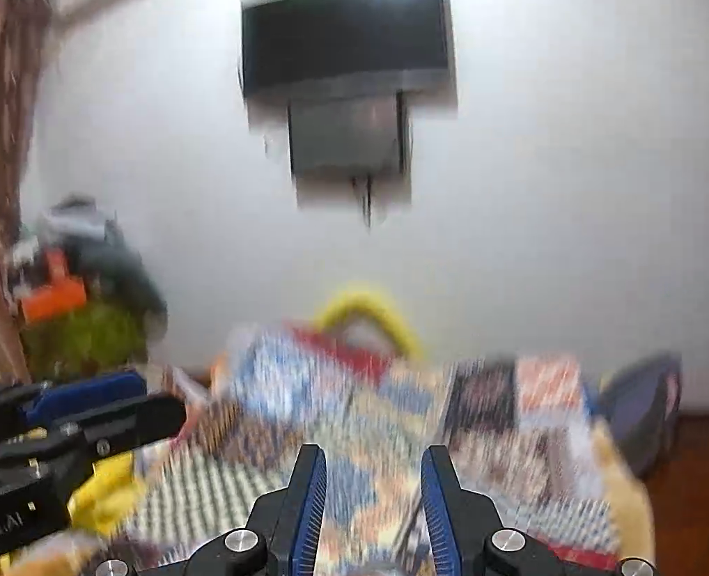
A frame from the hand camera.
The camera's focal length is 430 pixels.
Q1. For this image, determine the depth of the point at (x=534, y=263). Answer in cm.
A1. The point at (x=534, y=263) sits about 142.5 centimeters away.

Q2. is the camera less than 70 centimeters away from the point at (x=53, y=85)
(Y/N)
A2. N

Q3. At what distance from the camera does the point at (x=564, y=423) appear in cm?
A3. Approximately 67.9 centimeters.

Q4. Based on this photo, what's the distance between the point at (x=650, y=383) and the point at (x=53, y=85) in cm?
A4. I get 304.0 centimeters.

